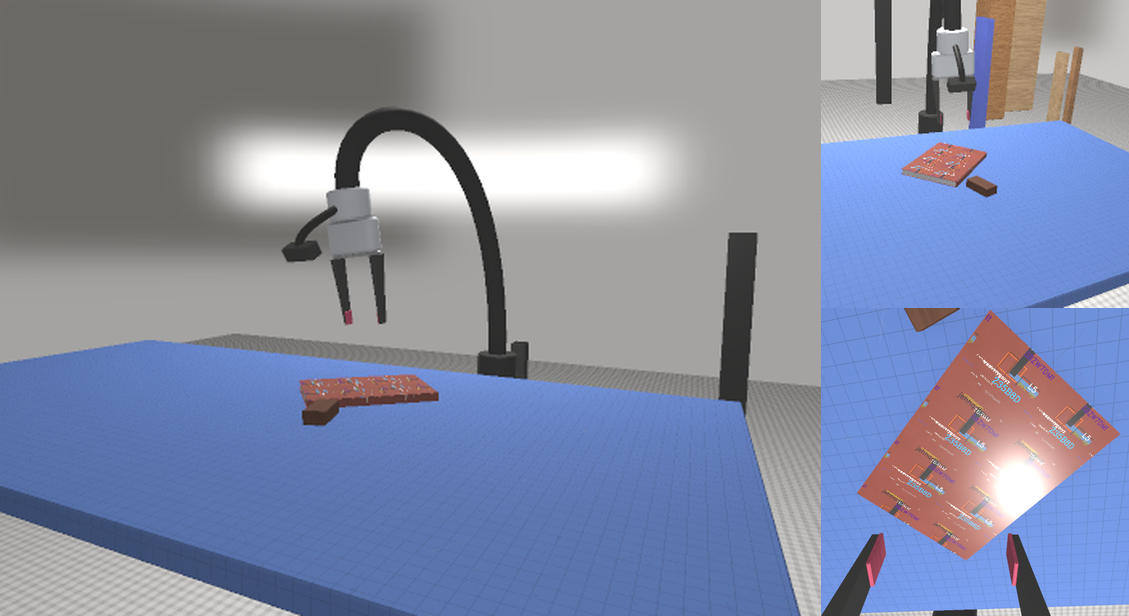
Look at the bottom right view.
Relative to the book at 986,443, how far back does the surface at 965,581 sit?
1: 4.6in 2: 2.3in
1

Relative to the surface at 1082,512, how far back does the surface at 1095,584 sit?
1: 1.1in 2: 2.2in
2

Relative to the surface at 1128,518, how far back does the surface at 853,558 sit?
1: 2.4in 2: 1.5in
1

